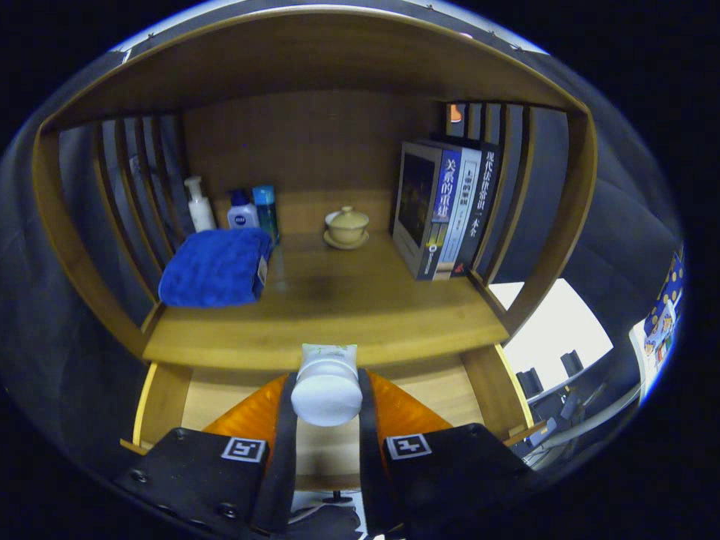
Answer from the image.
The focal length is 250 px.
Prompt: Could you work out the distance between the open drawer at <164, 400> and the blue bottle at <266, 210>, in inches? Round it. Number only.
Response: 17

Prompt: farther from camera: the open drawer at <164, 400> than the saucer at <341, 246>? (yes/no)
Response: No.

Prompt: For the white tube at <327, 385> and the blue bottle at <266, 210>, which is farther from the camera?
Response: blue bottle

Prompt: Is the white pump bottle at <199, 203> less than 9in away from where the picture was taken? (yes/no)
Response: No.

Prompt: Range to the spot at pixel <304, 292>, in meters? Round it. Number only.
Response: 0.38

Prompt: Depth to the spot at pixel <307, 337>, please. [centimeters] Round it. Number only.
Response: 31

